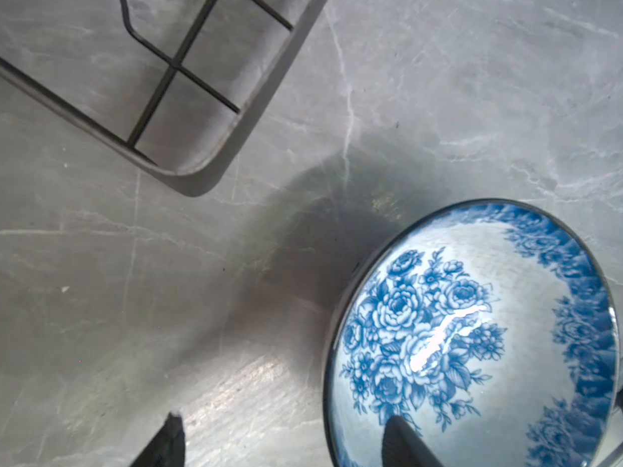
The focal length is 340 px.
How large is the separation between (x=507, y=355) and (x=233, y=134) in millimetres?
157

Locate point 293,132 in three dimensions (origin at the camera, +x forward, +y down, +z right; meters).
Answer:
(0.156, -0.043, -0.009)

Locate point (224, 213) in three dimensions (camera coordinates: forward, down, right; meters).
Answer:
(0.148, -0.008, -0.039)

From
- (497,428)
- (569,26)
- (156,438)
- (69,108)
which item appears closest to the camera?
(156,438)

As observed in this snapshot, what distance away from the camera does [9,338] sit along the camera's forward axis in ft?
0.408

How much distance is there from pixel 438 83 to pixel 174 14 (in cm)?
12.7

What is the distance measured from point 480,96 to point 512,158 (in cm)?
3.6

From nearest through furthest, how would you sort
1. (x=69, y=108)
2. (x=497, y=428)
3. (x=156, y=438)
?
(x=156, y=438) < (x=69, y=108) < (x=497, y=428)

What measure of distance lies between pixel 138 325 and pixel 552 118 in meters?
0.236

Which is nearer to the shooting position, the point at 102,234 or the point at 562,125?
the point at 102,234

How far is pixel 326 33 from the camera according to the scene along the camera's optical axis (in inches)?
6.26

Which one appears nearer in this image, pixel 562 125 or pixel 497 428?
pixel 497 428

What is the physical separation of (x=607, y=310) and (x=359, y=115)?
127 millimetres

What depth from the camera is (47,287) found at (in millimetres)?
128

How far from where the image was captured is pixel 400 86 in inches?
6.73

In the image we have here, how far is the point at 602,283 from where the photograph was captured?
0.140 metres

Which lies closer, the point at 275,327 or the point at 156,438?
the point at 156,438

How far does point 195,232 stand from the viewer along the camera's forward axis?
0.144m

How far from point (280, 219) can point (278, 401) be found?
8.1cm

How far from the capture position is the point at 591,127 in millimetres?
207

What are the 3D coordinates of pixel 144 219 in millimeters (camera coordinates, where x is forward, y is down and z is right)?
(138, -5, -71)

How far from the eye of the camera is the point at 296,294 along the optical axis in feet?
0.520

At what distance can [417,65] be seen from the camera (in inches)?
6.82
